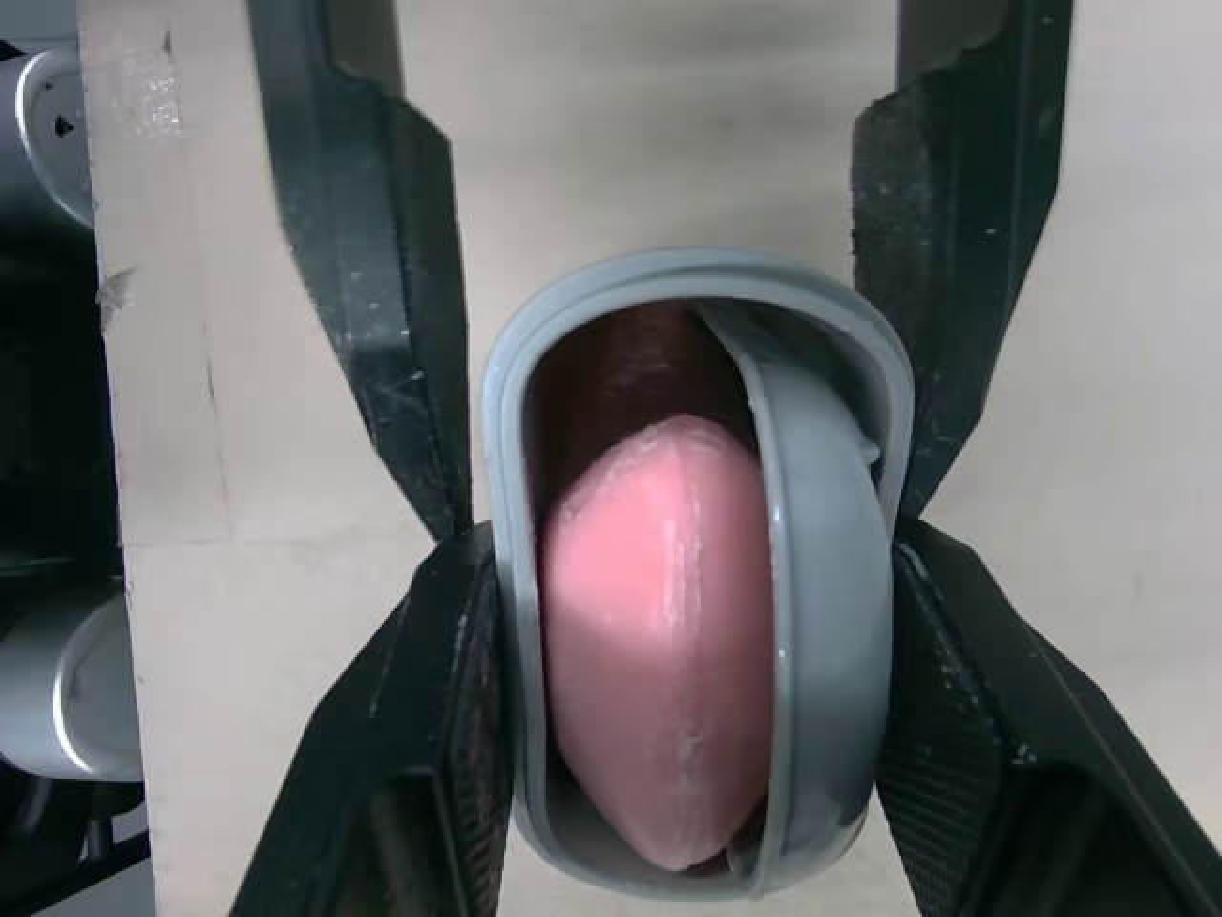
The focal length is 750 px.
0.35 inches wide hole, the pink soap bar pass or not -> No.
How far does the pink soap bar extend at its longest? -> Around 1.6 inches.
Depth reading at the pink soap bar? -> Around 2.4 inches.
